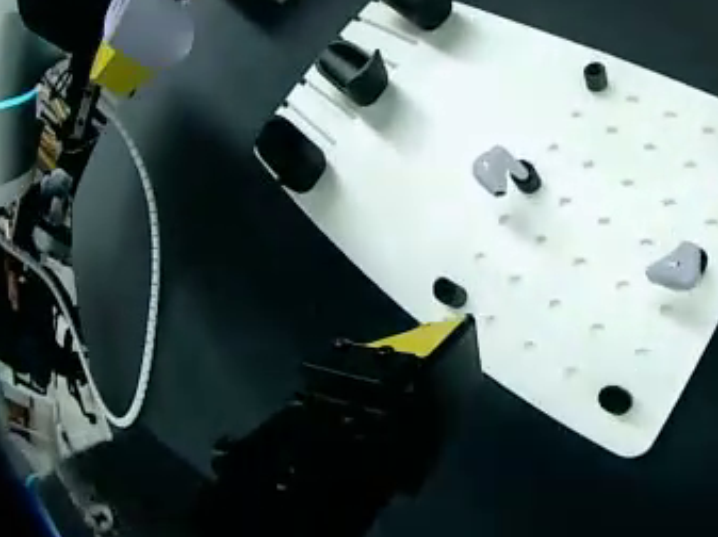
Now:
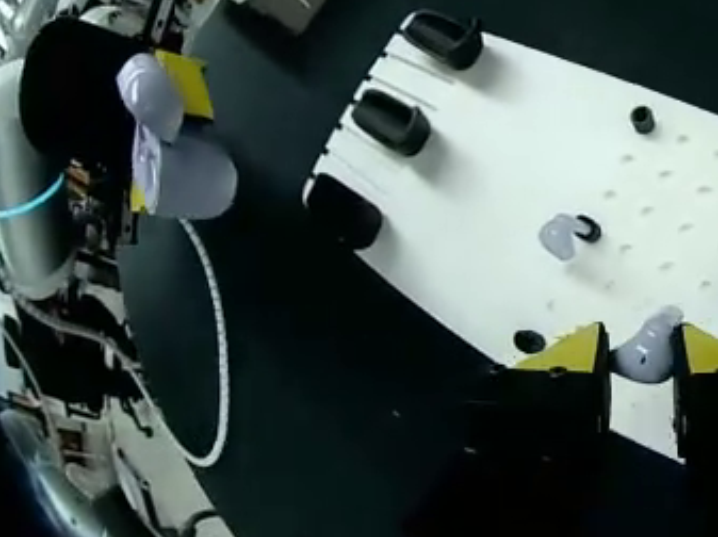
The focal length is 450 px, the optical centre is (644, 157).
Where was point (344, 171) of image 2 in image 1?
[297, 118]
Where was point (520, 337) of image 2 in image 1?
[439, 286]
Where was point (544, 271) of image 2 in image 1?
[476, 221]
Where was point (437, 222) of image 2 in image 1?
[379, 170]
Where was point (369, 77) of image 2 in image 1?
[338, 38]
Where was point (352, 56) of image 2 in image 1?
[326, 21]
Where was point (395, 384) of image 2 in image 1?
[310, 338]
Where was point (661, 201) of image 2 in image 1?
[606, 155]
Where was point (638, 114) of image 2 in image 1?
[591, 69]
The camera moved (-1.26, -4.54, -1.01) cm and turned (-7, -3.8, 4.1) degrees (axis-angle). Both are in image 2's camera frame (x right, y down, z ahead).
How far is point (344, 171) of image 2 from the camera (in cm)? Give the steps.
Same point in image 1: (297, 118)
Lens distortion: too large to triangulate
Depth: about 24.5 cm
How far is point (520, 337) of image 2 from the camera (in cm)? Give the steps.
Same point in image 1: (439, 286)
Lens distortion: too large to triangulate
Depth: about 18.6 cm
